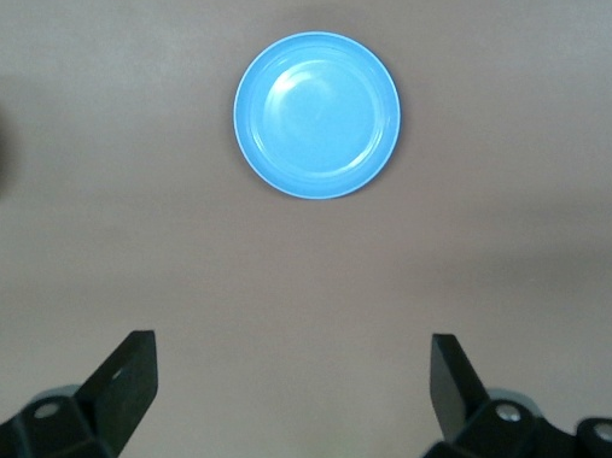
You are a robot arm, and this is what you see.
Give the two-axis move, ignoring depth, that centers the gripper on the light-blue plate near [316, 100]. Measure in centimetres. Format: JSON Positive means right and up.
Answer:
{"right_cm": 0.0, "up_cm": 10.1}
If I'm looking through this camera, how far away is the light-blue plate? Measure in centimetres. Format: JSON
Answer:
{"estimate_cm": 56.4}
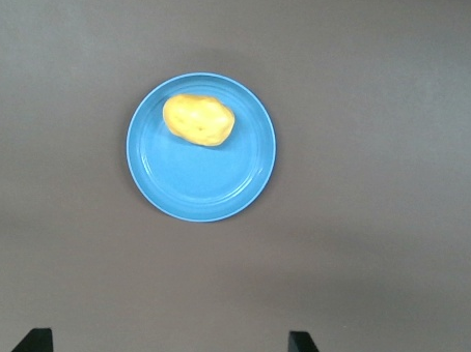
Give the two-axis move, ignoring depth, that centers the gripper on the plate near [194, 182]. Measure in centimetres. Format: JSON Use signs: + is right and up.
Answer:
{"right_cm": 0.6, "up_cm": 3.0}
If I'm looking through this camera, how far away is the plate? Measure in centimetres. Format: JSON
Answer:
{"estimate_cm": 55.4}
